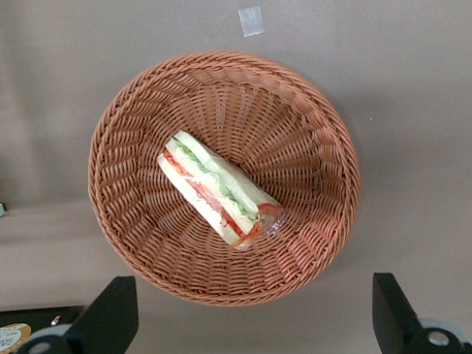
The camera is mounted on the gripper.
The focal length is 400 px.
### Are the robot's fingers to the left of the basket at (310,149)?
yes

### With the wedge sandwich at (218,190) as the reference, is the basket at (310,149) to its left or right in the image?
right

